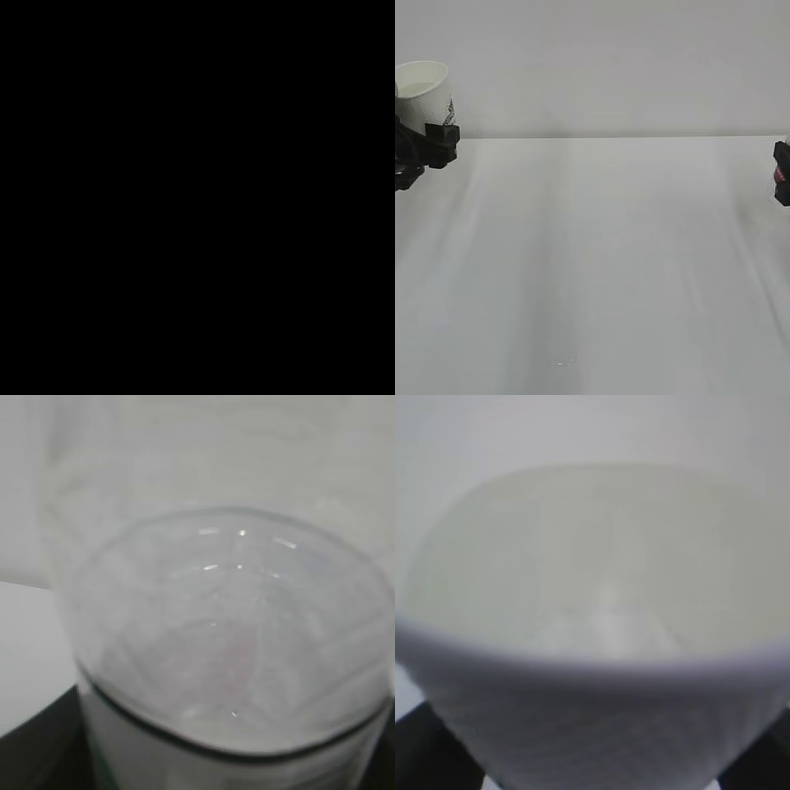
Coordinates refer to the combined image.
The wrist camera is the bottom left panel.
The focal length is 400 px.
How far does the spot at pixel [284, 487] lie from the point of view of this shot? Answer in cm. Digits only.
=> 31.4
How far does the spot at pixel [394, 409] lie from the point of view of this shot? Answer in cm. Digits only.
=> 28.0
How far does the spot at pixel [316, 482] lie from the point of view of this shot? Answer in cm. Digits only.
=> 30.7
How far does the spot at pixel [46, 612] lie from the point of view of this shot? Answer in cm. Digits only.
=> 39.4
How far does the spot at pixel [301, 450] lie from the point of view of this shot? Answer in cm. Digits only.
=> 29.9
